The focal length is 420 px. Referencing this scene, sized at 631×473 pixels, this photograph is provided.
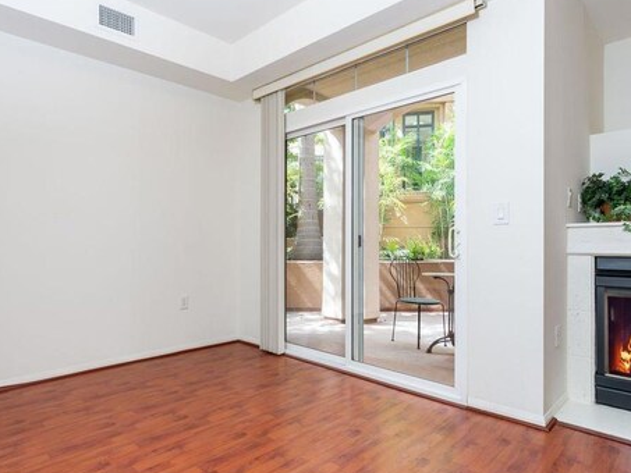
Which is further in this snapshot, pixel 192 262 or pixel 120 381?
pixel 192 262

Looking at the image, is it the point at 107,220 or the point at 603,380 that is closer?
the point at 603,380

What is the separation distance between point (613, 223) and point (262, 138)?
9.53 ft

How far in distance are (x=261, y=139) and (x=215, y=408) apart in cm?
256

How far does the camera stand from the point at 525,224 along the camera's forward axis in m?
2.54

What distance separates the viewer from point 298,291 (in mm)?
4050

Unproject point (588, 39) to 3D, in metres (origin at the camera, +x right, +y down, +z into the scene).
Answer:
(2.09, -1.51, 3.35)

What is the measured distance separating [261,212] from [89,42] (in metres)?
1.99

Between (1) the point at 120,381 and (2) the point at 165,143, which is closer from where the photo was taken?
(1) the point at 120,381

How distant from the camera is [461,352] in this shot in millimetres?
2807

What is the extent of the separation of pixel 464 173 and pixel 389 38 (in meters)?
1.11

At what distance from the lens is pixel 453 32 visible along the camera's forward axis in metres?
2.88

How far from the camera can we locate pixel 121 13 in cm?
315

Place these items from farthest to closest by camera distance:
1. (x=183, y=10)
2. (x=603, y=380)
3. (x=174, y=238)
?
(x=174, y=238) → (x=183, y=10) → (x=603, y=380)

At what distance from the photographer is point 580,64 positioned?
3107 mm

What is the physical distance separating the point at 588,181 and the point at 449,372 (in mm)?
1679

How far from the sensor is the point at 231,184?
4496 millimetres

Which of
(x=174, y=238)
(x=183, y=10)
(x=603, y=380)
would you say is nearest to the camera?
(x=603, y=380)

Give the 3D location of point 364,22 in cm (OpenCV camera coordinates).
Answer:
(33, -146, 291)

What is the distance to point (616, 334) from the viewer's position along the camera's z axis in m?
2.80

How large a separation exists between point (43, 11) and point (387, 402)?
11.4ft

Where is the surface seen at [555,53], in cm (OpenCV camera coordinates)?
(146, -112, 266)

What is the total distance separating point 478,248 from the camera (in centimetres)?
273
